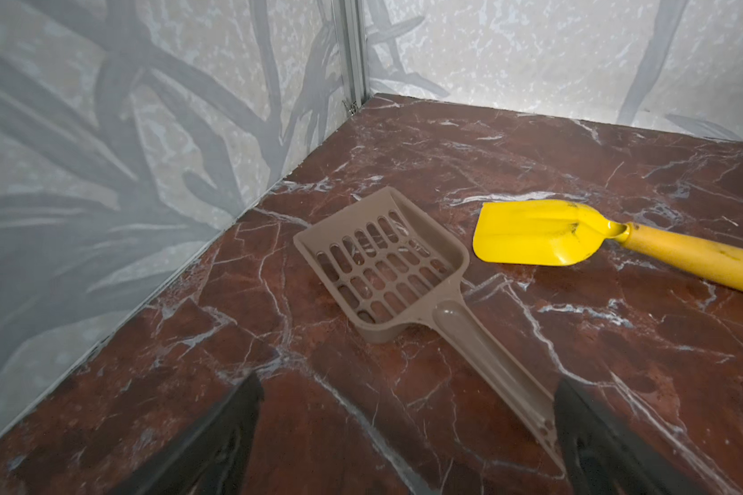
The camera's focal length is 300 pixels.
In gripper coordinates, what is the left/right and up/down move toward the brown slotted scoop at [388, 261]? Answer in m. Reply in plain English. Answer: The sideways and vertical offset from the gripper's axis to the brown slotted scoop at [388, 261] is 0.011m to the left and 0.035m down.
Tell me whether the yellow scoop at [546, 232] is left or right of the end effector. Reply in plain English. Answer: For alignment with the yellow scoop at [546, 232], the direction of travel is right.
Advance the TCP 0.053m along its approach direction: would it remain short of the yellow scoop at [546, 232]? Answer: Yes.
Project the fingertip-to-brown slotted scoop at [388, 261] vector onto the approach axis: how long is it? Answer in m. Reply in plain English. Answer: The approach-axis offset between the TCP and the brown slotted scoop at [388, 261] is 0.127m.
